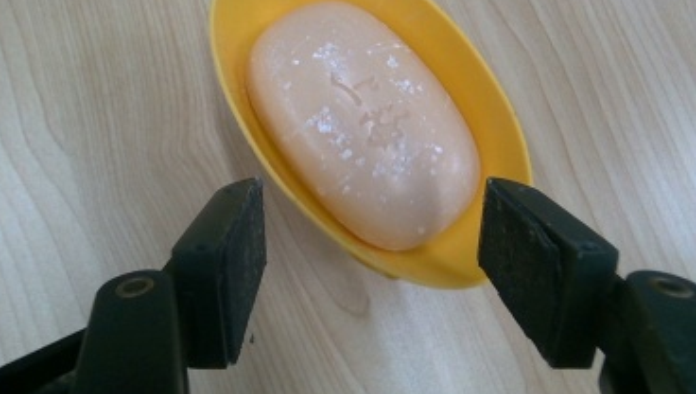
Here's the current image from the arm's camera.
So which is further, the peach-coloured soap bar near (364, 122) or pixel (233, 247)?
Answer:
The peach-coloured soap bar near (364, 122)
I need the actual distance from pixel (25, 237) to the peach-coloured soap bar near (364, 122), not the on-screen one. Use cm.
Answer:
14.2 centimetres
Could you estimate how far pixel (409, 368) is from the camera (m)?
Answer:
0.167 metres
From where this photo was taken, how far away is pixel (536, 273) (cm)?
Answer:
8.0 centimetres
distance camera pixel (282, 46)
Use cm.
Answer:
14.3 centimetres
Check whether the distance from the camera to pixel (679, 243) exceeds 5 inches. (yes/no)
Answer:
Yes
